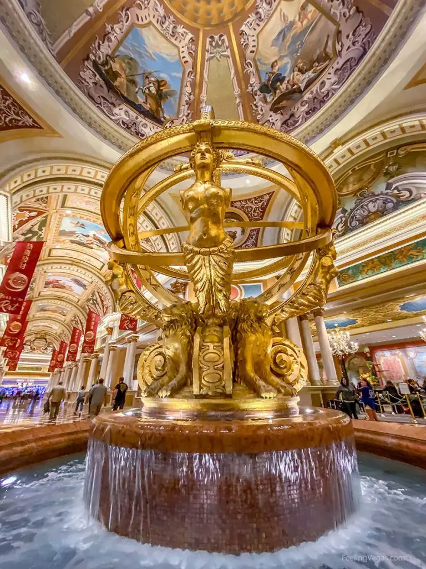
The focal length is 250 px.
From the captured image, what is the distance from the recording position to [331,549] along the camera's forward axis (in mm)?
1091

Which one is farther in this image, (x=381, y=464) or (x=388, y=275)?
(x=388, y=275)

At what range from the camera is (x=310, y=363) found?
816 centimetres

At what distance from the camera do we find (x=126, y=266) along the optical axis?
237cm

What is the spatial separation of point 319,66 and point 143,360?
8.95 metres

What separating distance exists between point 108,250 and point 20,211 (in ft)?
29.2

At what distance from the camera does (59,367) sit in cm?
2088

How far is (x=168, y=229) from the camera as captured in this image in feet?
10.3

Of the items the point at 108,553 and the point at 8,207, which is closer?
the point at 108,553

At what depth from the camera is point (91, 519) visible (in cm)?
133

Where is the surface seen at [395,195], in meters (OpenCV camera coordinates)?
(5.22, -2.55, 7.28)

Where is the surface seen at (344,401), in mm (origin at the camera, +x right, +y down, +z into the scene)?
(2752, 2449, 5328)

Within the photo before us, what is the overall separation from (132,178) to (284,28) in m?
8.97

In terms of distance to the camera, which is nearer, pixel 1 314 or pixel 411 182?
pixel 411 182

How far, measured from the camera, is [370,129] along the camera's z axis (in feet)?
20.8

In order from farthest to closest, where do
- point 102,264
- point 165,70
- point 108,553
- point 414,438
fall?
point 102,264
point 165,70
point 414,438
point 108,553

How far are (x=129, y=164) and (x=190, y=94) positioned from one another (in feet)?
28.0

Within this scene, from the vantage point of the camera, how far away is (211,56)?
343 inches

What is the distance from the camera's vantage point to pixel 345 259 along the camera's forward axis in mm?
8094

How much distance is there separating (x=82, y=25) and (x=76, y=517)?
377 inches

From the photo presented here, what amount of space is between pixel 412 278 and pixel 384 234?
1.45 meters

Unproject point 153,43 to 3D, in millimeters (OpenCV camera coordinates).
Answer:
(-1808, -7360, 7773)

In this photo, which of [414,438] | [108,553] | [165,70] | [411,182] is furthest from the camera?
[165,70]
